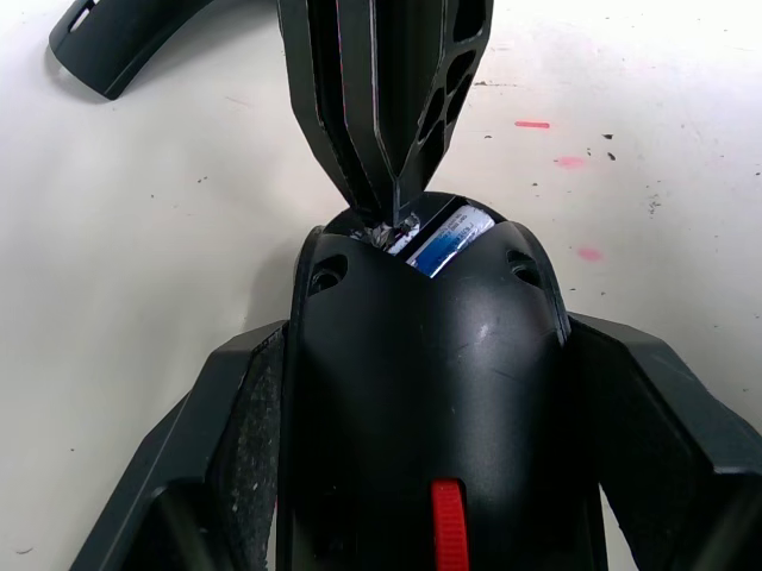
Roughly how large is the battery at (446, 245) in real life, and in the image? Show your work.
Physical span ≈ 2.0 cm
Edges: (421, 271), (482, 210)
Apparent span = sqrt((482 - 421)^2 + (271 - 210)^2) = 86 px
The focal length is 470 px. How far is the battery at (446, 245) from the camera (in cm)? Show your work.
Depth = focal length * physical span / apparent span = 470 * 2.0 / 86 = 10.9 cm
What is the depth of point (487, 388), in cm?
8.1
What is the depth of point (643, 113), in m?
0.163
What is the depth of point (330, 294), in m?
0.092
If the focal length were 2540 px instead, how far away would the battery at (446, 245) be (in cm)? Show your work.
Depth = focal length * physical span / apparent span = 2540 * 2.0 / 86 = 59.1 cm
